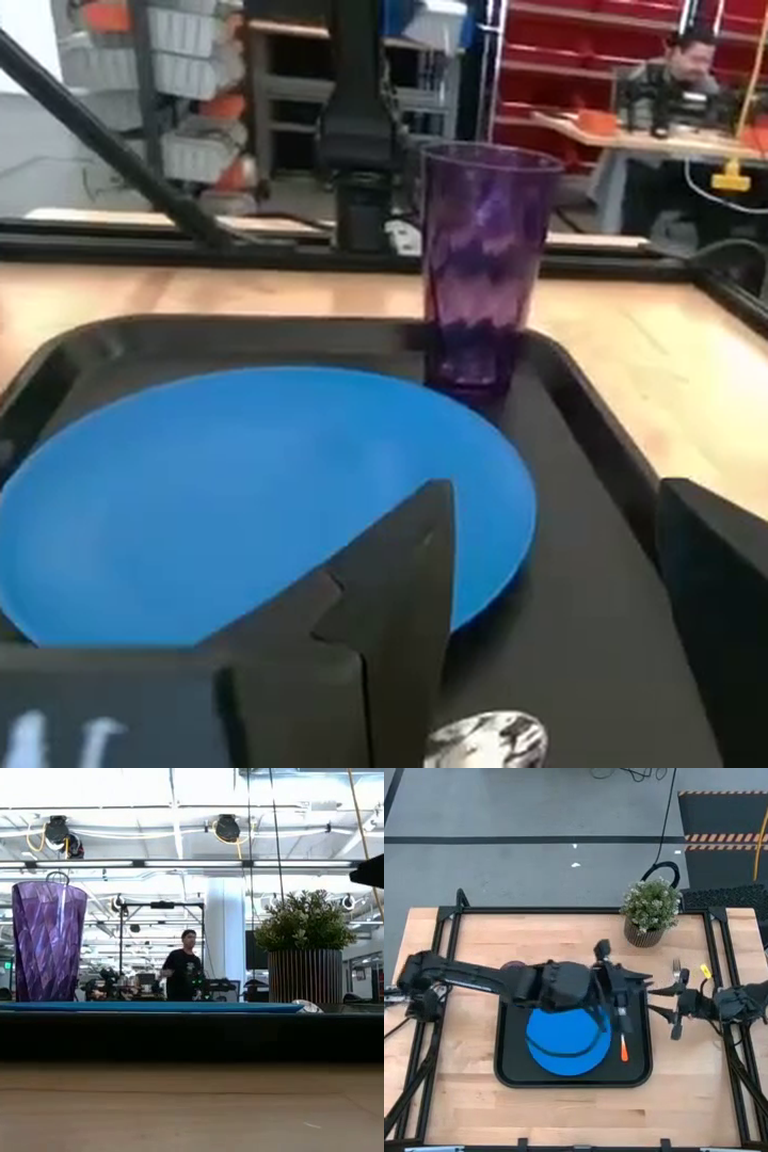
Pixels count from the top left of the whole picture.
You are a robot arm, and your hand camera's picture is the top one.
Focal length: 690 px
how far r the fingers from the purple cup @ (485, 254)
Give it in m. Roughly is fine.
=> 0.32 m
